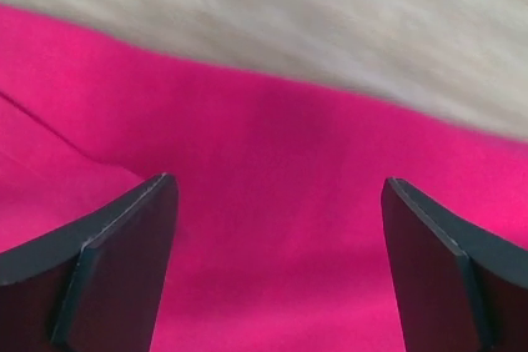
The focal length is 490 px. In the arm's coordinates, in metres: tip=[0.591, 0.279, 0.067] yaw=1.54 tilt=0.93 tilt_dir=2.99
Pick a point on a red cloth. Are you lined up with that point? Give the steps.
Red cloth: pixel (24, 116)
Going straight down, the gripper lands at: (264, 181)
Gap right in the image ≈ -0.085 m
Gap up in the image ≈ 0.022 m
Image right, in the arm's axes = (cos(yaw), sin(yaw)) = (cos(1.54), sin(1.54)) = (0.031, 1.000)
Image up, in the arm's axes = (-sin(yaw), cos(yaw)) = (-1.000, 0.031)
Move = gap right × image right + gap up × image up = -0.085 × (0.031, 1.000) + 0.022 × (-1.000, 0.031) = (-0.025, -0.084) m
Target = tip + move = (0.591, 0.279) + (-0.025, -0.084) = (0.566, 0.195) m
Length of the move = √((-0.025)² + (-0.084)²) = 0.088 m
Lined up (within 0.02 m)? 0.088 ≥ 0.02, so no
